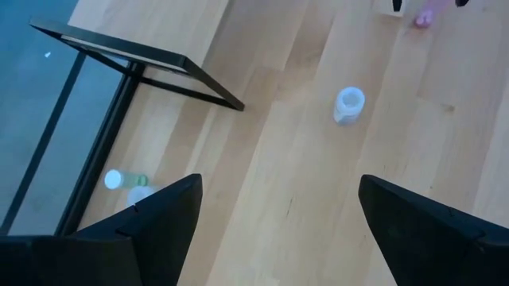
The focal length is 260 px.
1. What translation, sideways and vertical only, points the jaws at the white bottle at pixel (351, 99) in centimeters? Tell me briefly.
10.5cm right and 0.1cm up.
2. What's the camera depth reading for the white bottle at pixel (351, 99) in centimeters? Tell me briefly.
Close to 31.4cm.
